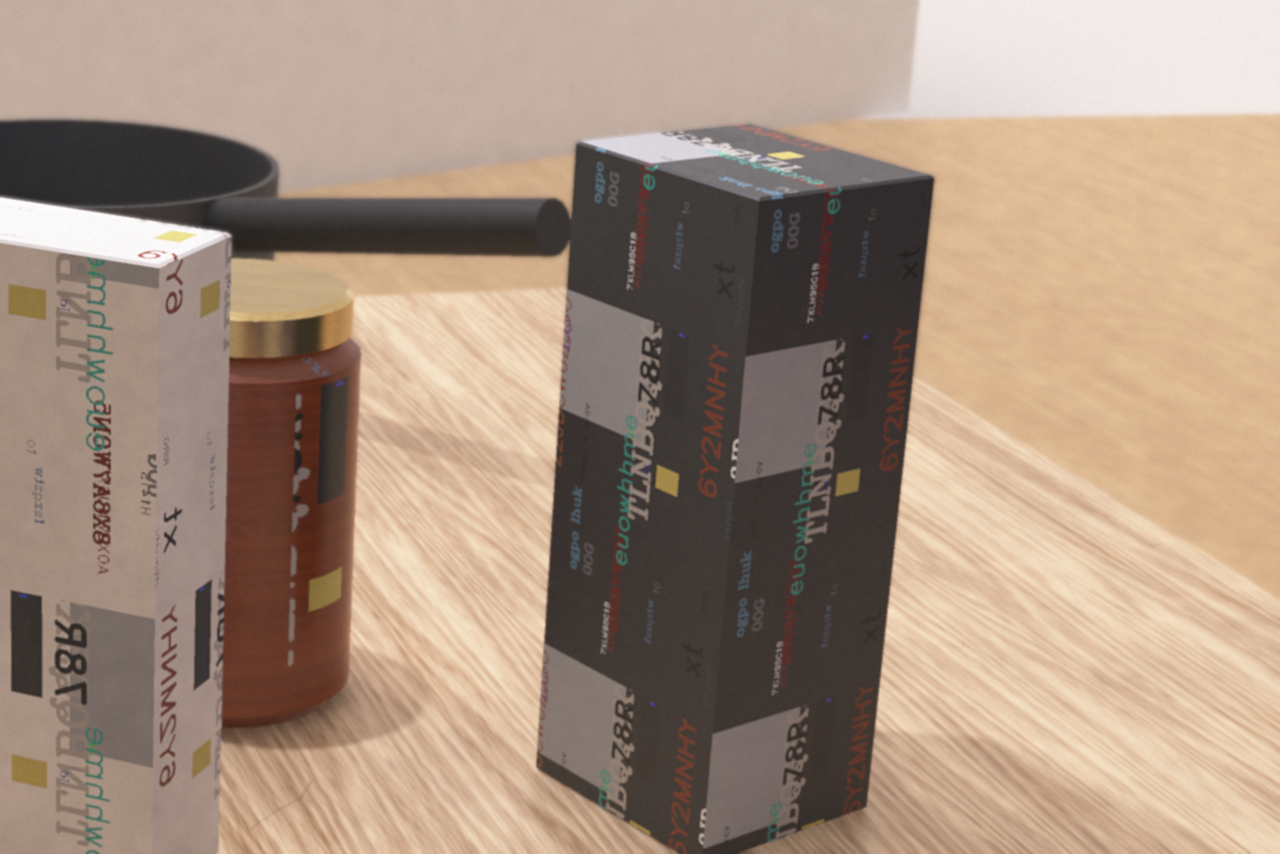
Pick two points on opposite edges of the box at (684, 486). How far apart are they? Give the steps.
True span ≈ 9.9 cm
Endpoints: (554, 478), (899, 500)
Span in pixels = sqrt((899 - 554)^2 + (500 - 478)^2) = 346 px
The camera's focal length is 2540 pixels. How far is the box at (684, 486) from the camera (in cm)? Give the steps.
Distance = focal length * true span / span in pixels = 2540 * 9.9 / 346 = 72.7 cm
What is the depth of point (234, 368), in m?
0.736
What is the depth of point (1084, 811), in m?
0.761
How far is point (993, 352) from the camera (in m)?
4.159
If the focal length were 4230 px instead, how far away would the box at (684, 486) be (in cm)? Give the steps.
Distance = focal length * true span / span in pixels = 4230 * 9.9 / 346 = 121.0 cm
